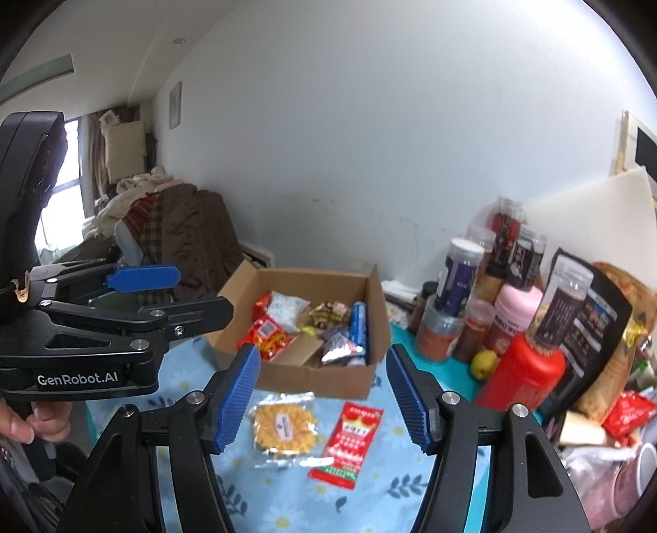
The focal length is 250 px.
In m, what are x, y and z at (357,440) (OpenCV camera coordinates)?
(0.043, 0.214, 0.285)

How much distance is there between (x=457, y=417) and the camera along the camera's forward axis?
0.210ft

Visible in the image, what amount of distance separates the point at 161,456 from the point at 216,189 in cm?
129.1

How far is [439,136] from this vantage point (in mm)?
450

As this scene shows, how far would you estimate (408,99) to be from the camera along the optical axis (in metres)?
0.455

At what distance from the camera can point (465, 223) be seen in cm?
48.7

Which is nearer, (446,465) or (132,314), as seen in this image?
(446,465)

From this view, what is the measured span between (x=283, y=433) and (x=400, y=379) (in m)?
0.247

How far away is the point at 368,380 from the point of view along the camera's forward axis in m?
0.329

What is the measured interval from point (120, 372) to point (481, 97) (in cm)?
63.4

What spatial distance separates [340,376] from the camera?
32.2cm

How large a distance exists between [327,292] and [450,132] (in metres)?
0.448

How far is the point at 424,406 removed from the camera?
7.3 cm

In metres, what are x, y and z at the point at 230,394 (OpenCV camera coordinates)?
(-0.033, 0.041, 0.079)

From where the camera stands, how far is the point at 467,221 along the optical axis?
0.481 meters

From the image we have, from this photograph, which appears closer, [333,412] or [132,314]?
[132,314]

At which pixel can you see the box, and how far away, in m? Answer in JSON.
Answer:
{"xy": [320, 379], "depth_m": 0.327}

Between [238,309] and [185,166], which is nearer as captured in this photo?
[238,309]
